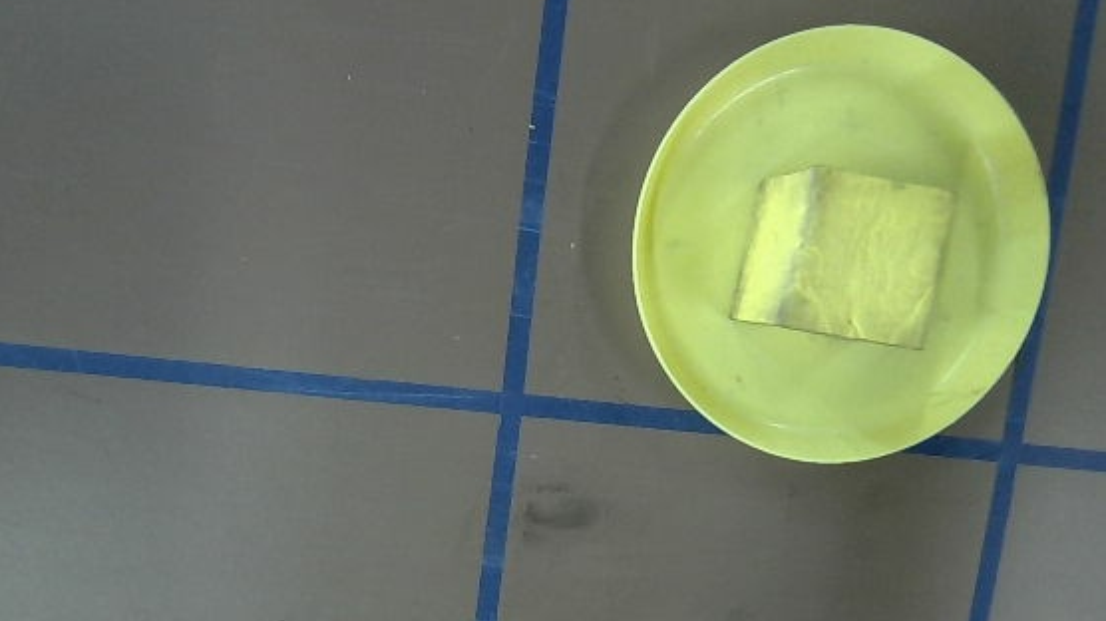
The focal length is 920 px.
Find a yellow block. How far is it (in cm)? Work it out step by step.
Pixel: (846, 245)
Opposite edges: (752, 237), (937, 272)
Size in pixels = √((937 − 752)² + (272 − 237)²) = 188 px
Actual size ≈ 7.5 cm
Distance = focal length × actual size ÷ size in pixels = 920 × 7.5 ÷ 188 = 36.7 cm
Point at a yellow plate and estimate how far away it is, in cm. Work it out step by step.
Pixel: (870, 100)
Opposite edges: (840, 26), (840, 460)
Size in pixels = 460 − 26 = 434 px
Actual size ≈ 18.4 cm
Distance = focal length × actual size ÷ size in pixels = 920 × 18.4 ÷ 434 = 39.0 cm
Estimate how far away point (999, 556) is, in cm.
43.9
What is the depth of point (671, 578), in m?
0.427
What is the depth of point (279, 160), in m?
0.388
